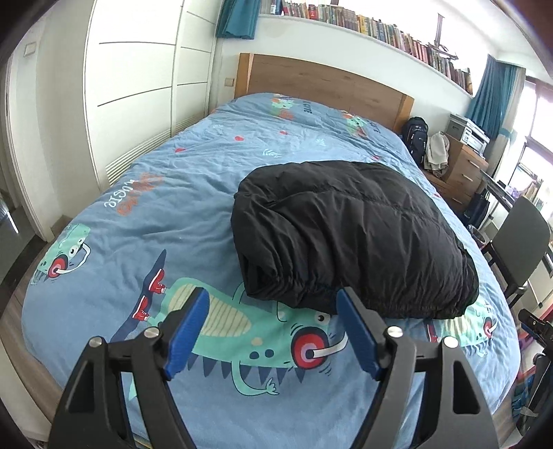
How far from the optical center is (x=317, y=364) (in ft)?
0.831

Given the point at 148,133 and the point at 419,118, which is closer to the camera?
the point at 148,133

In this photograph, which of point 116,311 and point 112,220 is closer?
point 116,311

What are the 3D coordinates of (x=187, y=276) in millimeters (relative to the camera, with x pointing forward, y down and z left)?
(350, 78, 153)

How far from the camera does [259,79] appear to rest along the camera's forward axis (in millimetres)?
1451

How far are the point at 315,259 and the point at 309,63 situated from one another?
1779mm

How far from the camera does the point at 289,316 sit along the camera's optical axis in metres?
0.307

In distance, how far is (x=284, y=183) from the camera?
366 mm

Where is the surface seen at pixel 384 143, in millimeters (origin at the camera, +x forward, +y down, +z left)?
(1242, -622, -775)

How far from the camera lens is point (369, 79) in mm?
1297

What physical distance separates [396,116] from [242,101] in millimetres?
1326

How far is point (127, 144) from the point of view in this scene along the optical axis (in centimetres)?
83.9

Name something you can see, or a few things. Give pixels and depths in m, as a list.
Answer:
- blue cartoon-print bedspread [194, 180]: 0.554 m
- black puffy jacket [349, 235]: 0.275 m
- wooden headboard [321, 83]: 1.405 m

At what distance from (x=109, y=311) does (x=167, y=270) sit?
13.9 centimetres

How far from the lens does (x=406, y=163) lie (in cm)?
113.1

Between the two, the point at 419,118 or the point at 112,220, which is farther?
the point at 419,118

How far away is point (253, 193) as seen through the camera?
1.167 feet

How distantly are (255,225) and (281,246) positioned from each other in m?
0.052
